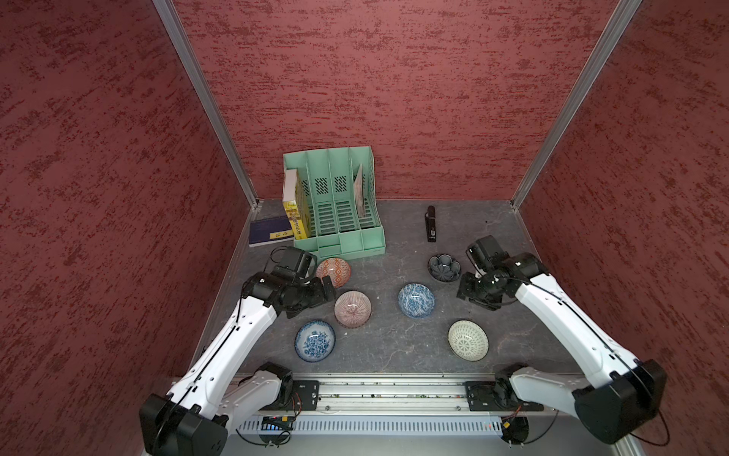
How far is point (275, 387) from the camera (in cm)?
62.3
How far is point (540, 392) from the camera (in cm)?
56.6
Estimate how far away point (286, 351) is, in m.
0.831
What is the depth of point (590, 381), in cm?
42.9
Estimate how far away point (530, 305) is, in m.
0.514
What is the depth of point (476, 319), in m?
0.900
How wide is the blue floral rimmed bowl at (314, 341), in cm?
12.2
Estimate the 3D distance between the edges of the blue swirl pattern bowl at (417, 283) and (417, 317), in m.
0.109
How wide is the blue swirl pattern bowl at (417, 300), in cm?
12.3
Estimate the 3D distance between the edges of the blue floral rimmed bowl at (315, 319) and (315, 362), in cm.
12.0
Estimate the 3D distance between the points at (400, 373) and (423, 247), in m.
0.459
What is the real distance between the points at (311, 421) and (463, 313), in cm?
54.9
